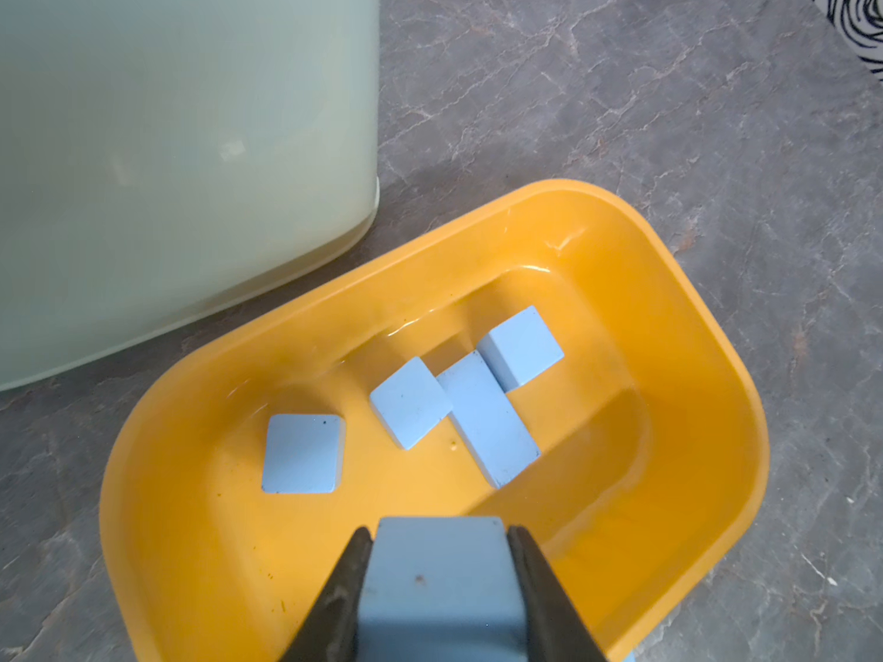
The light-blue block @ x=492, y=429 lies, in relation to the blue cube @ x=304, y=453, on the right side of it in the image.
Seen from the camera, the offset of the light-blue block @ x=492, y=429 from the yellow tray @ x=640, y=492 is 8.0cm left, 3.4cm up and 0.9cm back.
